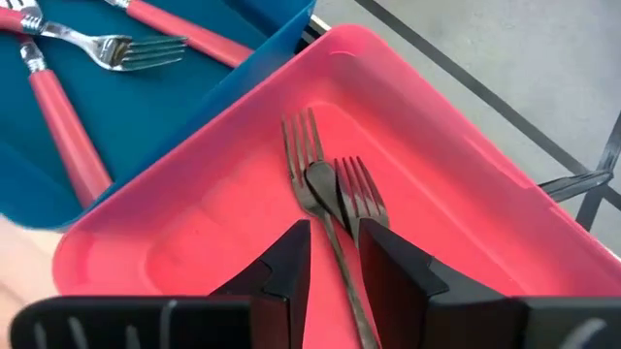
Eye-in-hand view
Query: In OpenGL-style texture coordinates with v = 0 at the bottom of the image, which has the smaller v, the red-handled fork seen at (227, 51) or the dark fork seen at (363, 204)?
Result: the dark fork
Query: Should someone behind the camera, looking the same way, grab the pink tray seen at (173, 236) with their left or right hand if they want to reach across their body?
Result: right
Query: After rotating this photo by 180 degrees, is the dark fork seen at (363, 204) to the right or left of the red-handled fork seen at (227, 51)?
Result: left
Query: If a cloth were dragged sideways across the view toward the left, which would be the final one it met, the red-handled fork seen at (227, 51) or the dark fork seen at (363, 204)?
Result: the red-handled fork
